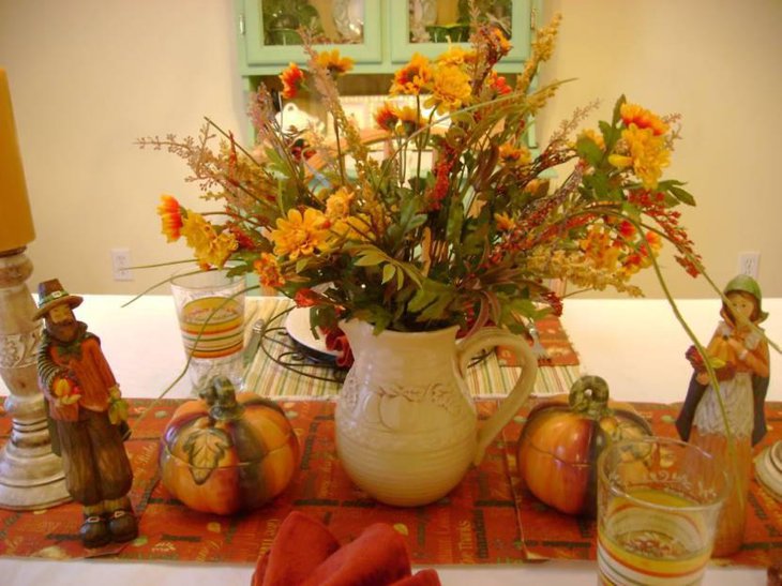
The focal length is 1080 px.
Input: Is the pilgrim woman figurine located at [736, 399] small enough across to fit a 0.09 m opening? Yes or no?
Output: yes
Input: dist the glass with yellow stripe located at [211, 324] to the white ceramic pitcher located at [417, 410], in metres?
Output: 0.379 m
Input: will need to grip the glass with yellow stripe located at [211, 324], how wide is it
Use metres.
Output: 0.080 m
Input: Please estimate the real-world length of the glass with yellow stripe located at [211, 324], taking its longest visible dimension. Use metres.
Output: 0.132 m
Input: Length of the pilgrim woman figurine located at [736, 399] (longest side), in metres?
Output: 0.268 m
Input: Looking at the white ceramic pitcher, how wide is it, in metres?
Output: 0.208 m
Input: Would a 0.1 m slot accommodate the ceramic pumpkin container located at [227, 451] widthwise? Yes or no?
Output: no
